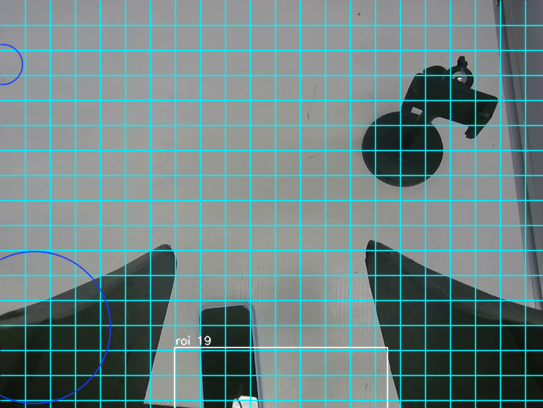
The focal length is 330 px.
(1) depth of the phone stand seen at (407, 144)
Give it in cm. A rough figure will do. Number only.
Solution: 45
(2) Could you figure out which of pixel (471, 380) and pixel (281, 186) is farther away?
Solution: pixel (281, 186)
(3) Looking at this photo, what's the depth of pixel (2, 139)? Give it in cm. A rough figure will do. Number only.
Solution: 52
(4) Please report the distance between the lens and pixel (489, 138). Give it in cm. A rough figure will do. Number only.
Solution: 46
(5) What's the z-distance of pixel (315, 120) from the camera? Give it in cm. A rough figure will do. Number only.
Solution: 49
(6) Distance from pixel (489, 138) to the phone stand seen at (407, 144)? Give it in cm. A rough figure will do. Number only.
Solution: 13
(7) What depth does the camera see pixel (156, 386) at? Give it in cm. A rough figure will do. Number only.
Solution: 43
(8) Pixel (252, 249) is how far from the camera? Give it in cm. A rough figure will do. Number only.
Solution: 46
